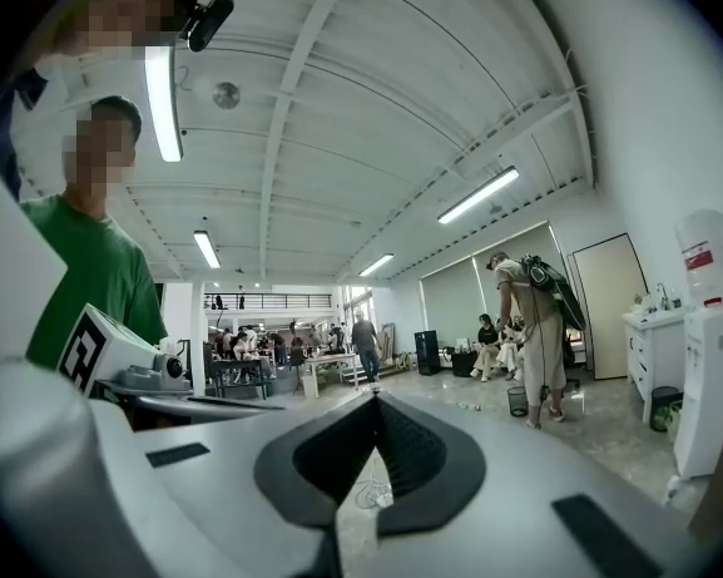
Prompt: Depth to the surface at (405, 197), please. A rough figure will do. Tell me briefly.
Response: Roughly 2.6 meters.

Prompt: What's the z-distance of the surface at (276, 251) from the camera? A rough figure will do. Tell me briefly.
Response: Roughly 3.7 meters.

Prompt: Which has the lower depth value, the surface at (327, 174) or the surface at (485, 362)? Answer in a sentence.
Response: It looks like the surface at (327, 174) is nearer.

